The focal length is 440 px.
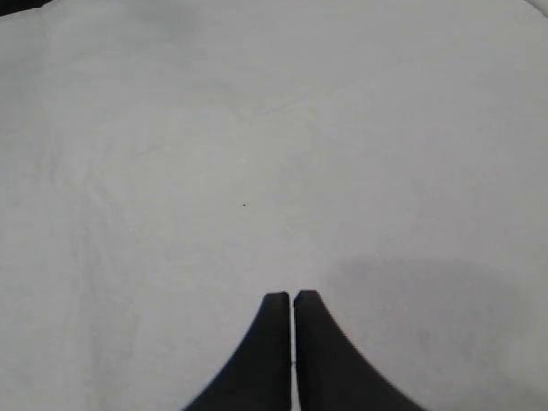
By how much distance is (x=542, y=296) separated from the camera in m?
0.198

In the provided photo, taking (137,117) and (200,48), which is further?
(200,48)

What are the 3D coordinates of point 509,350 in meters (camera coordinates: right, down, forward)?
(0.097, 0.060, 0.185)

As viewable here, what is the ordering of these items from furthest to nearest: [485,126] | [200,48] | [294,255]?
[200,48] → [485,126] → [294,255]

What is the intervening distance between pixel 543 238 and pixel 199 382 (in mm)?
174

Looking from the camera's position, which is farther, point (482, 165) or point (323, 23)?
point (323, 23)

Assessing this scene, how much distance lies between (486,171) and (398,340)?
113 mm

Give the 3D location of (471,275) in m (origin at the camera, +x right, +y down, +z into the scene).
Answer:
(0.092, 0.032, 0.207)

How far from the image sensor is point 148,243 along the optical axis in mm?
234

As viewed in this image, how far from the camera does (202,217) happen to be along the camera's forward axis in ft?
0.792

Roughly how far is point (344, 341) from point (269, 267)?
13.0 cm

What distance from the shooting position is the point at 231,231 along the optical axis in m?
0.234

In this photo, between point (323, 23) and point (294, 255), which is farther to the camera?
point (323, 23)

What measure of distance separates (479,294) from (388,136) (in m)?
0.107

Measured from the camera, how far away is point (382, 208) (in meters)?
0.235

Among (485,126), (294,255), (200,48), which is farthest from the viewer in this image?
(200,48)

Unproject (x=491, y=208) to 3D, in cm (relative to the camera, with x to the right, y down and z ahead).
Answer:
(11.2, 0.1, 22.9)

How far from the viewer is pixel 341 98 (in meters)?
0.292

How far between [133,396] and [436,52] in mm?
284

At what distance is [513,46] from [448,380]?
9.66 inches

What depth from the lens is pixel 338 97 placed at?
0.962ft

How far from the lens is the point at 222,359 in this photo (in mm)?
194

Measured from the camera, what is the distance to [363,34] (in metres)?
0.335
